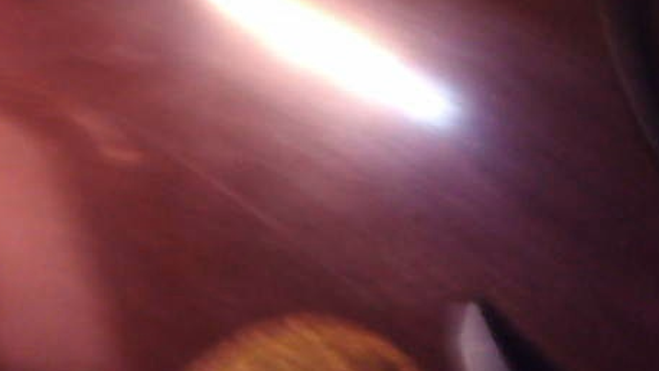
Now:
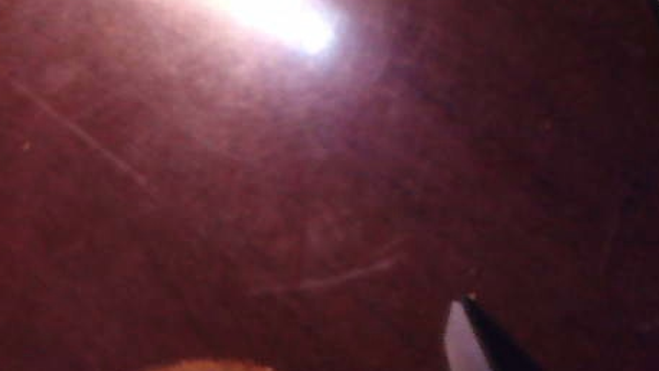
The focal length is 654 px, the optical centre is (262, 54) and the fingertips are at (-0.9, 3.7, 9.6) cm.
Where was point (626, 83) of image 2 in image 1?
[616, 149]
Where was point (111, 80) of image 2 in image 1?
[239, 149]
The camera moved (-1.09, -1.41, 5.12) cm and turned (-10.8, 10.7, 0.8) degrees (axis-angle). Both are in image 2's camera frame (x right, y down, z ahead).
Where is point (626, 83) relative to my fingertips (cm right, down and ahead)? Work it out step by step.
Match in image 1: (616, 149)
Lens distortion: small
Without the rotation = (616, 149) rotated by (10.8, -10.7, -0.8) degrees = (469, 18)
Parallax in x = 469 - 626 = -157 px
Pixels from centre = 469 - 262 = 207 px
Depth = (focal length * move right - pixels from centre * move ahead) / parallax = (654 * (-1.09) - 207 * 5.12) / (-157) = (-712.86 - 1059.84) / (-157) = -1772.7 / (-157) = 11.3 cm
Right of the camera = (x - centre x) * depth / focal length = (626 - 262) * 11.3 / 654 = 6.3 cm
Down from the camera = (y - centre y) * depth / focal length = (83 - 54) * 11.3 / 654 = 0.5 cm
Offset = (right, down, depth) - fingertips = (6.3, 0.5, 11.3) - (-0.9, 3.7, 9.6) = (7.2, -3.2, 1.7) cm
Between the fingers? no
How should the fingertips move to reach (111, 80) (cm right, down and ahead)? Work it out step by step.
Match in image 1: (239, 149)
Lens distortion: small
Without the rotation = (239, 149) rotated by (10.8, -10.7, -0.8) degrees = (115, 27)
Parallax in y = 27 - 80 = -53 px
Pixels from centre = 27 - 54 = -27 px
Depth = (focal length * move down - pixels from centre * move ahead) / parallax = (654 * (-1.41) - (-27) * 5.12) / (-53) = (-922.14 - (-138.24)) / (-53) = -783.9 / (-53) = 14.8 cm
Right of the camera = (x - centre x) * depth / focal length = (111 - 262) * 14.8 / 654 = -3.4 cm
Down from the camera = (y - centre y) * depth / focal length = (80 - 54) * 14.8 / 654 = 0.6 cm
Offset = (right, down, depth) - fingertips = (-3.4, 0.6, 14.8) - (-0.9, 3.7, 9.6) = (-2.5, -3.1, 5.2) cm
Between the fingers? no
